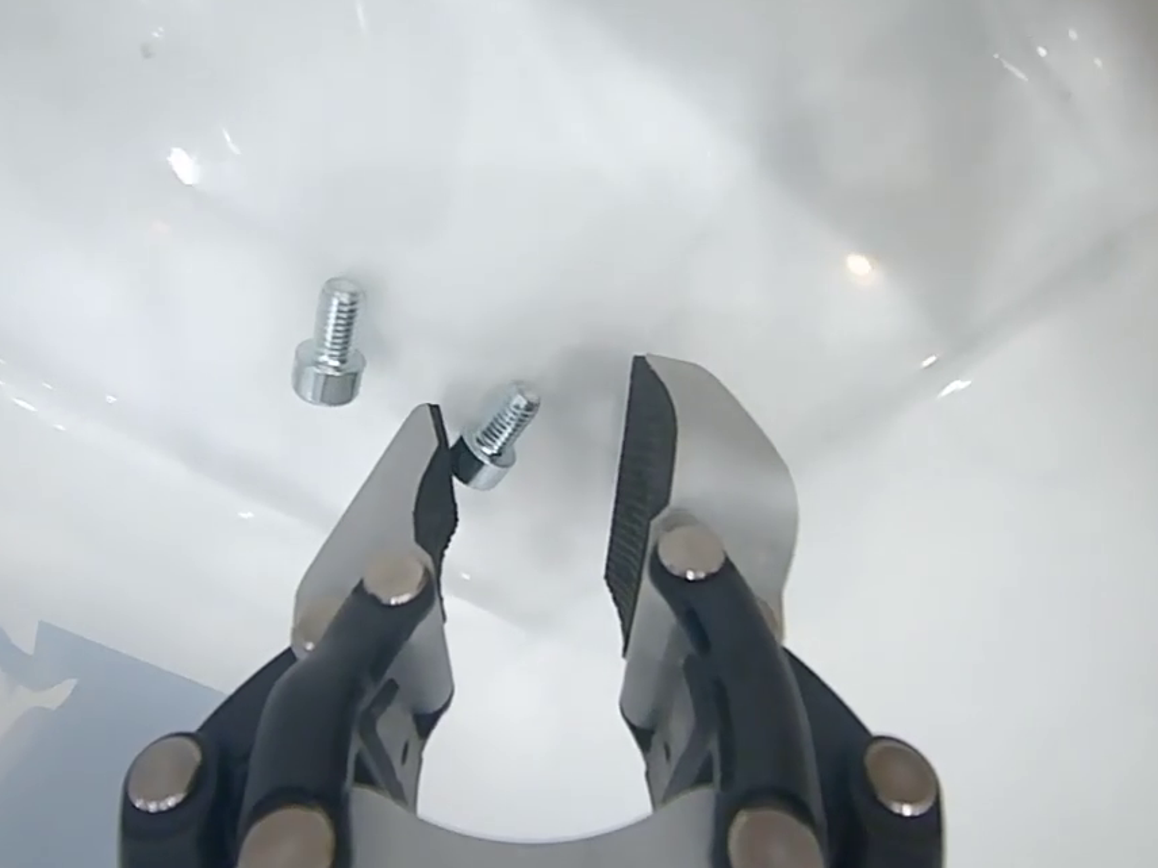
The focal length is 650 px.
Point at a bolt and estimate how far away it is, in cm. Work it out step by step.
Position in the image: (326, 364)
Edges: (321, 405), (346, 279)
Span in pixels = √((346 − 321)² + (405 − 279)²) = 128 px
Actual span ≈ 2.7 cm
Depth = focal length × actual span ÷ span in pixels = 650 × 2.7 ÷ 128 = 13.7 cm
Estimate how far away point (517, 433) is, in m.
0.147
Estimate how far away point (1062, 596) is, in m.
0.183
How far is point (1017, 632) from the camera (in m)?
0.190
